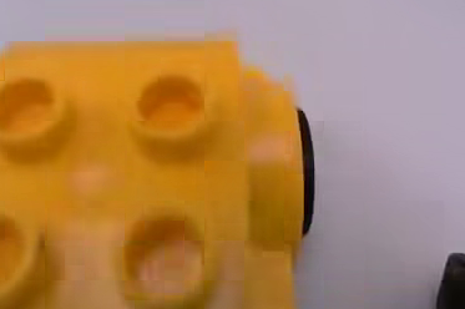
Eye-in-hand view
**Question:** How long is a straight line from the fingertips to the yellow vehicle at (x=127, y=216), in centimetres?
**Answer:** around 4.4 cm

